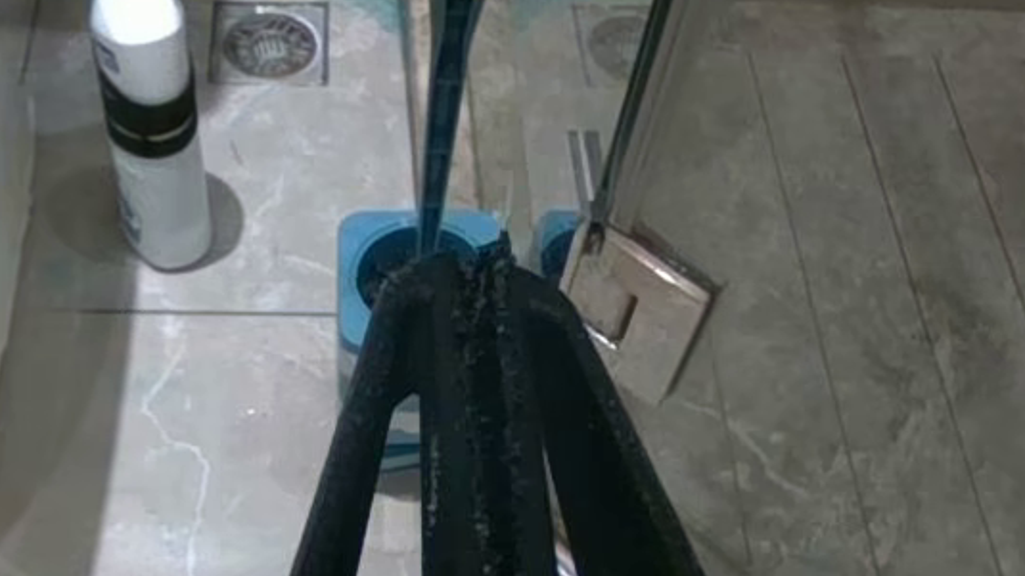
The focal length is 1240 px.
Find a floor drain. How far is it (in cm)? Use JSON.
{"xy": [271, 41], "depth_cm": 108.5}
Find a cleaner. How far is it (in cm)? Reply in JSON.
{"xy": [135, 16], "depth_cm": 75.5}
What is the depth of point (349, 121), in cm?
103.8
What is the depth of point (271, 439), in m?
0.875
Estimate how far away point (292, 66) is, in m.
1.072
